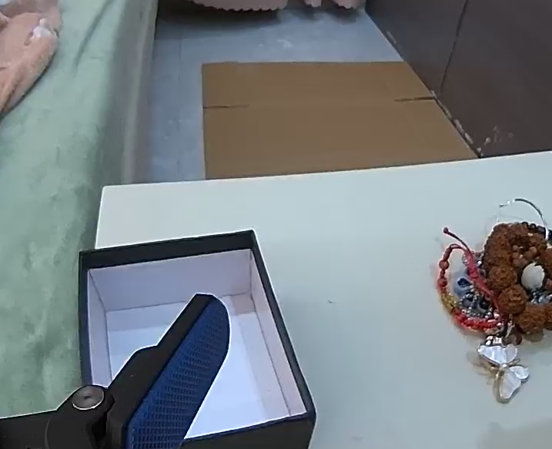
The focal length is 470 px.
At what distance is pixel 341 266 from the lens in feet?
1.061

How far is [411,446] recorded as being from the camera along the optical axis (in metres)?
0.236

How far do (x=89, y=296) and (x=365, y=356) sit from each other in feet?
0.532

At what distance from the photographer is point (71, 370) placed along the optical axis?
0.870ft

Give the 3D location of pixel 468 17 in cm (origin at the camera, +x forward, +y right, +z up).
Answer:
(104.9, 47.3, 52.7)

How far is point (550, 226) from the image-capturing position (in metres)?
0.347

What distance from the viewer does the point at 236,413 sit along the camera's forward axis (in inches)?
9.76

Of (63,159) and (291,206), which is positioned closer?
(291,206)

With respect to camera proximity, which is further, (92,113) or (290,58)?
(290,58)

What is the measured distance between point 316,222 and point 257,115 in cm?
88.2

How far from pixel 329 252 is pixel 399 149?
0.848 metres

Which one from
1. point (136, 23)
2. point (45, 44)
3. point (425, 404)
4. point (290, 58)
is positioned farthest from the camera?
point (290, 58)

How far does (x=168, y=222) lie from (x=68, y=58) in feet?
1.020

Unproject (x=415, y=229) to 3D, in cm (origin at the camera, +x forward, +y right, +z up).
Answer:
(34.8, 10.5, -0.4)

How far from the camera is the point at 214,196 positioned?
0.363m

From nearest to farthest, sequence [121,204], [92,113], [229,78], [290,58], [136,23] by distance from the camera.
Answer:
[121,204], [92,113], [136,23], [229,78], [290,58]

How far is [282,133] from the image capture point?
113.5 centimetres

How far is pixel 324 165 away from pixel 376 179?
26.87 inches

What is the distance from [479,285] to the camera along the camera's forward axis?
0.285 metres

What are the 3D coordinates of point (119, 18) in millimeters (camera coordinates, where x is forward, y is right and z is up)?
(619, -242, 282)

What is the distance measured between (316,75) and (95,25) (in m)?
0.861

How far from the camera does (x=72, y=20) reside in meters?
0.584
